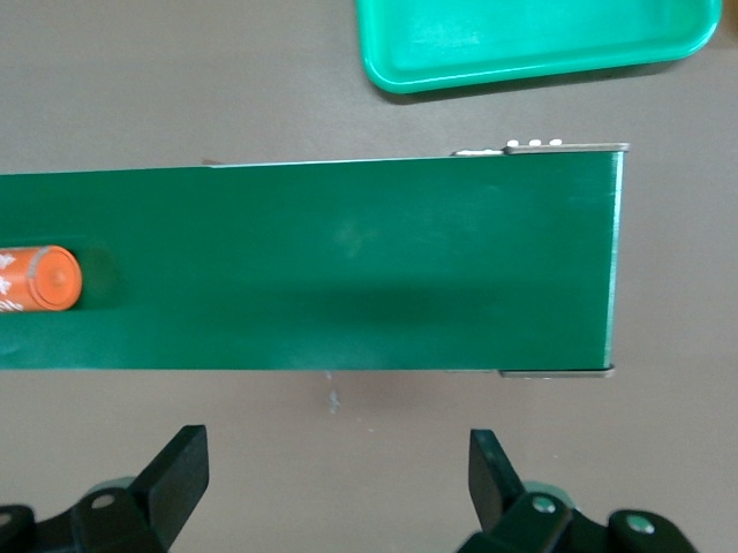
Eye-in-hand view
The camera's distance to point (248, 85) is greater than its distance to point (398, 272) by 5.5 cm.
Looking at point (442, 430) and point (484, 501), the camera sits closer to point (484, 501).
The vector from point (398, 272) to point (484, 501) has a length of 19.5 cm.
Point (460, 417) has a depth from the camera of 40.1 cm.
Point (319, 472) appears at a camera distance of 42.2 cm.
Measured point to point, point (601, 237) and point (248, 85) are 29.5 cm apart.
